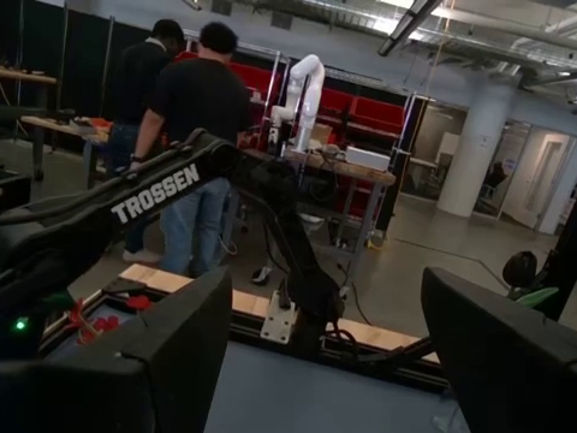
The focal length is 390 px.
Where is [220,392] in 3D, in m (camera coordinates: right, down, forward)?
(-0.098, 0.255, 0.562)

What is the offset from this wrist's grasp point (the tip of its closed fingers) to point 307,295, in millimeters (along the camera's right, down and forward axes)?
(18, 108, 521)

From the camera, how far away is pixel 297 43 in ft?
15.881

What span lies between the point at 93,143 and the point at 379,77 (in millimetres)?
3388

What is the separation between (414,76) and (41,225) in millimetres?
5150

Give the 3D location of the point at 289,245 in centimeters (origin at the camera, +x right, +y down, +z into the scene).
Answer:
(0.1, 4.1, 54.6)

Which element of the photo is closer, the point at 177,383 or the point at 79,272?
the point at 177,383

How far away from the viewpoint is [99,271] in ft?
8.327

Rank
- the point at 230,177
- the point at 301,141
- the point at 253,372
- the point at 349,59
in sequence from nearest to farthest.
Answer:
the point at 230,177 → the point at 253,372 → the point at 301,141 → the point at 349,59

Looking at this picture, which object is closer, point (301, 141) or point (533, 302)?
point (533, 302)

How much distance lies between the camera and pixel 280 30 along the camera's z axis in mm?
4822

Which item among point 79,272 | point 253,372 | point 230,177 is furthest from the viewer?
point 253,372

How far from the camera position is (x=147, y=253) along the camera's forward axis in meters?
2.862

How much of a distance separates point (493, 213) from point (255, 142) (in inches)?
145.59

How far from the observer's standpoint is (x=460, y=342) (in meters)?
0.086

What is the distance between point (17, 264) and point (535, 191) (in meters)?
5.839

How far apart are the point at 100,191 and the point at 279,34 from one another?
4993 millimetres

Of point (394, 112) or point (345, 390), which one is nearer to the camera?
point (345, 390)

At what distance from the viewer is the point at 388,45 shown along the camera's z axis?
4.600 meters

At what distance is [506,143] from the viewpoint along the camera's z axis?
4997mm

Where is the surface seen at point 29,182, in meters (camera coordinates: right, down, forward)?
(-1.581, -0.209, 2.394)

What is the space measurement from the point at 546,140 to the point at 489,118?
0.802m

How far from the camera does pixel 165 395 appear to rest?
2.52 inches

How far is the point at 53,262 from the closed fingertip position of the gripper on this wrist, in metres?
0.291

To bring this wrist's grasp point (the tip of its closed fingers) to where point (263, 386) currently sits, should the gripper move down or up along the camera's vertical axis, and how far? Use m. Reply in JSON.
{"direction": "down", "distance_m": 0.242}

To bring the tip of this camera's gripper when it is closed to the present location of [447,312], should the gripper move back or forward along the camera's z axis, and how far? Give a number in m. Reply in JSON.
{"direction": "back", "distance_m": 0.018}

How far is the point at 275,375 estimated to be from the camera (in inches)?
24.66
